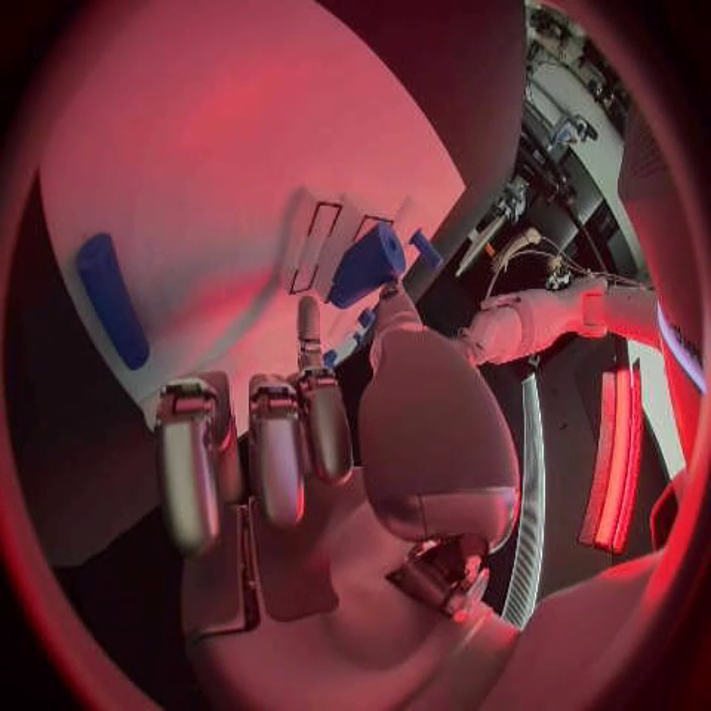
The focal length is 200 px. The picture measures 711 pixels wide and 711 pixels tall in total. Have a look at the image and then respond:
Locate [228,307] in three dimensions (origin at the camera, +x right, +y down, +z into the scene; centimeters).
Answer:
(-7.6, -2.4, 11.0)

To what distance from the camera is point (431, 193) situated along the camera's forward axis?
0.180 m

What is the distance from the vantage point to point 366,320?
29.1 centimetres

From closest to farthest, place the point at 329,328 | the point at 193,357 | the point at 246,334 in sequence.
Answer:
the point at 193,357
the point at 246,334
the point at 329,328

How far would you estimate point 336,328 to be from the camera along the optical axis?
279mm

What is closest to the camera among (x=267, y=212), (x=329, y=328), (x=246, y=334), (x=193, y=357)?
(x=267, y=212)

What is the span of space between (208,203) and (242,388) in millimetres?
170

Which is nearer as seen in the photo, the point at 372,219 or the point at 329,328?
the point at 372,219

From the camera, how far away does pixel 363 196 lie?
0.405 feet

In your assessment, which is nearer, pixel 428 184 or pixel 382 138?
pixel 382 138

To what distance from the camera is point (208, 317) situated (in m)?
0.101

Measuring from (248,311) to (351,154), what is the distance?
10.5cm

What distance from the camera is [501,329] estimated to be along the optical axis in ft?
1.028

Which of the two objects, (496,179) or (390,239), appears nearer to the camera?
(390,239)

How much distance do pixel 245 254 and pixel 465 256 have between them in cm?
182.7

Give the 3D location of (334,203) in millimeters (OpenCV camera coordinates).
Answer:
(-9, -65, 95)

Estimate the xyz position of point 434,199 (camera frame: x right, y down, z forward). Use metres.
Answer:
(0.101, -0.149, 0.196)

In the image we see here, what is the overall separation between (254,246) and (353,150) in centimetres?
7.1

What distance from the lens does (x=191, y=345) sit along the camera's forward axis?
103 mm

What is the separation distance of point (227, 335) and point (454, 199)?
0.321 meters

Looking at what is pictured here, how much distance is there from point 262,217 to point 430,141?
0.460 ft

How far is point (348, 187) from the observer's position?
0.358 feet

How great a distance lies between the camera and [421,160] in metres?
0.129
